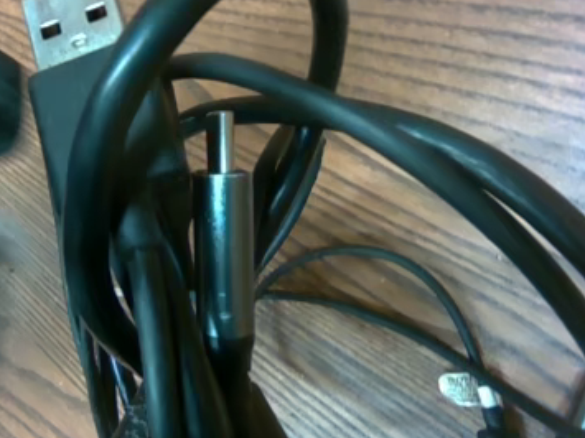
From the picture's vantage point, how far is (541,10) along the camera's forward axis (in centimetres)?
18.3

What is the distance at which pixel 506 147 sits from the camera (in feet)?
0.599

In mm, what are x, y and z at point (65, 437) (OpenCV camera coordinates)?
(-111, 107, 249)

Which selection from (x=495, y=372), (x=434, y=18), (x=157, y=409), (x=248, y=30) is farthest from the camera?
(x=248, y=30)

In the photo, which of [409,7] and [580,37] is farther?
[409,7]

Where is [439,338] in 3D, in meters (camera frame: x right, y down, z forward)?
(0.048, 0.039, 0.185)

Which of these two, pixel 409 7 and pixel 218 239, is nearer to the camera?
pixel 218 239

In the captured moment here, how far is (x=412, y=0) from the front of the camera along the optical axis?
20.1 cm

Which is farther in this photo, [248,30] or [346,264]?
[248,30]

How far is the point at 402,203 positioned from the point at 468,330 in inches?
1.85

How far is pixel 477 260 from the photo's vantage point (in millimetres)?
182

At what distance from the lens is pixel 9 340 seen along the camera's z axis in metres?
0.274

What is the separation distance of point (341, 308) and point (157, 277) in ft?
0.448

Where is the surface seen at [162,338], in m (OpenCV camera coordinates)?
(-0.016, 0.015, 0.065)

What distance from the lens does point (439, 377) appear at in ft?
0.599

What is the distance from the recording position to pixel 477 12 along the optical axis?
191mm

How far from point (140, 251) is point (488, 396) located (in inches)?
5.54

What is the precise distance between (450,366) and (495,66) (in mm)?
100

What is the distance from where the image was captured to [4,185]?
29.0 cm

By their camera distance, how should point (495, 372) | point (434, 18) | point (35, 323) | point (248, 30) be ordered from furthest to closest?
point (35, 323), point (248, 30), point (434, 18), point (495, 372)

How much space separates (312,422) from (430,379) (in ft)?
0.152

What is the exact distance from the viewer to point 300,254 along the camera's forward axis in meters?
0.207

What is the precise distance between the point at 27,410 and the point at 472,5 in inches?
10.74
